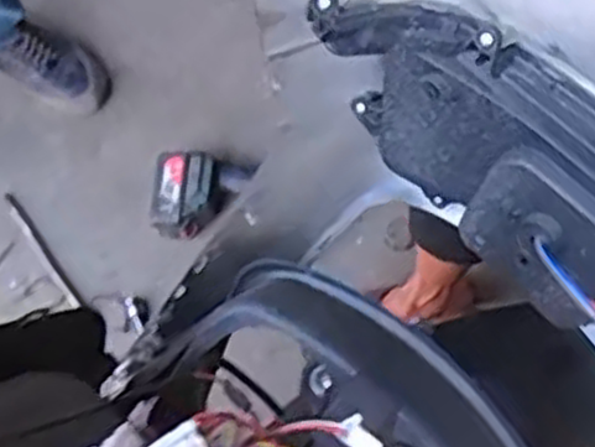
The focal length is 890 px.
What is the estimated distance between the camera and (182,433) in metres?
0.43

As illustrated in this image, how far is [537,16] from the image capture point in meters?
0.49

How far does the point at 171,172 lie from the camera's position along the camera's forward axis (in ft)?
4.08

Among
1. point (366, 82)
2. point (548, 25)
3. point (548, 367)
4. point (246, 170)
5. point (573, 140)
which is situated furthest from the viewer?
point (246, 170)

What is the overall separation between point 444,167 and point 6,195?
89.9cm

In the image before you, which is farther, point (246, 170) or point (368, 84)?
point (246, 170)

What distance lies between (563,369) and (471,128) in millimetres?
297

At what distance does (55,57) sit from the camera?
136.4 cm

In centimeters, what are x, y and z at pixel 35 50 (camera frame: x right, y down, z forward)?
(-39.0, -26.0, 135.3)

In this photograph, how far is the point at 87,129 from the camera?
1.34m

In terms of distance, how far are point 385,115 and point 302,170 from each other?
0.09 metres

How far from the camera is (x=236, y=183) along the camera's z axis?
1.24m

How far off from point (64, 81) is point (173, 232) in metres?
0.33

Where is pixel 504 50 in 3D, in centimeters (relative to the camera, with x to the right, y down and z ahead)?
(12.9, -10.8, 54.2)

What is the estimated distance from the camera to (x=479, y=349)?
804mm

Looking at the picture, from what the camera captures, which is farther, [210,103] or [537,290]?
[210,103]

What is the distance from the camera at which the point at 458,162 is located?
0.62 meters

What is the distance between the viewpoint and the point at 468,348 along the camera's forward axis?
2.652ft

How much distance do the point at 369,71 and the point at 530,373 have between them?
1.052 ft

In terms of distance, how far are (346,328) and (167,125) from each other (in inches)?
29.47

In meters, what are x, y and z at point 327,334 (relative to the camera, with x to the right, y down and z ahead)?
(0.022, 0.078, 0.645)

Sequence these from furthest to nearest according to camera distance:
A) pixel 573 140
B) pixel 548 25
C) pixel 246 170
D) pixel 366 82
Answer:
pixel 246 170
pixel 366 82
pixel 573 140
pixel 548 25

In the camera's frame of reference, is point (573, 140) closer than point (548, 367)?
Yes
